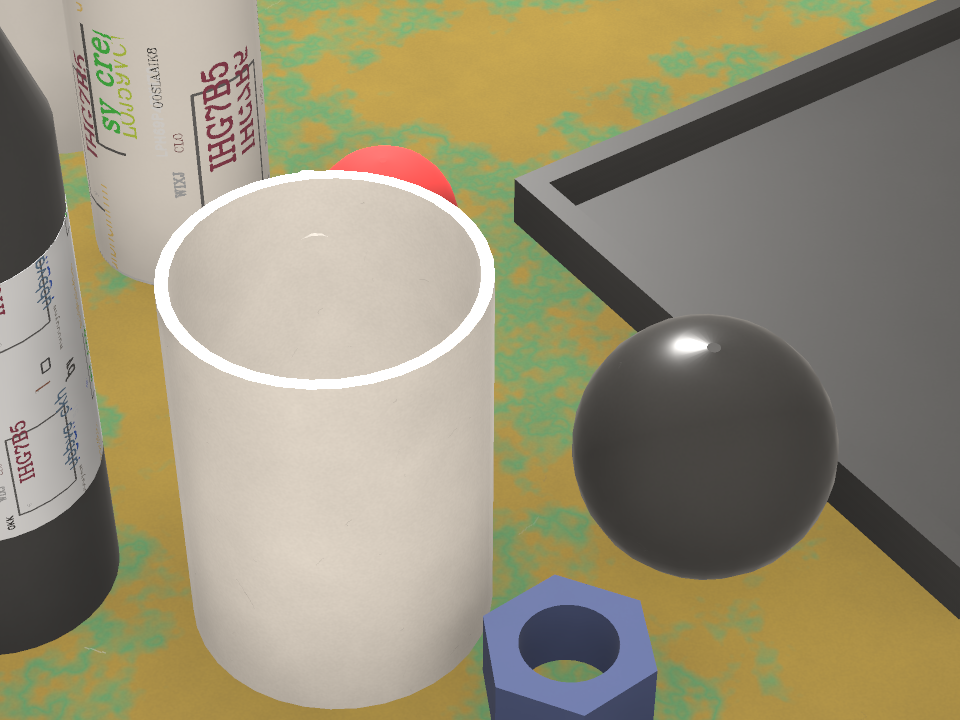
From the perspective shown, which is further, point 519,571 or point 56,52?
point 56,52

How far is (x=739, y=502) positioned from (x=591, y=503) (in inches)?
1.59

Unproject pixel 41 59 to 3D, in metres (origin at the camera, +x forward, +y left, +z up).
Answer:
(0.691, 0.134, 0.092)

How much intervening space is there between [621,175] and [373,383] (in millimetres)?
234

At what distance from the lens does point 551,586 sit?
0.552 m

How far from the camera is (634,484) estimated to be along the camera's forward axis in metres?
0.544

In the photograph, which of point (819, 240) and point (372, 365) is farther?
point (819, 240)

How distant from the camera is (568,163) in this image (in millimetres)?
685

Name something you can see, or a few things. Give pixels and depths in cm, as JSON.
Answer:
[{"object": "ball", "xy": [705, 446], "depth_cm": 53.7}]

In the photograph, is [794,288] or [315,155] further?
[315,155]

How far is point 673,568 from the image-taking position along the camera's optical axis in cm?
55.7

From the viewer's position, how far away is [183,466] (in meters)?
0.522

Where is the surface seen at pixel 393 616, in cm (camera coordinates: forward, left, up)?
(53.1, 2.0, -6.0)

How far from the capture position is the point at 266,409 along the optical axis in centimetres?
48.5

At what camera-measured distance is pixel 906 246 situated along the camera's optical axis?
0.677 m

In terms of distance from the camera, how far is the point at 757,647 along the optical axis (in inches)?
22.23

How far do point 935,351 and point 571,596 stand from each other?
15.4 centimetres

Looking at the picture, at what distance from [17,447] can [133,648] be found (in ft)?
0.231
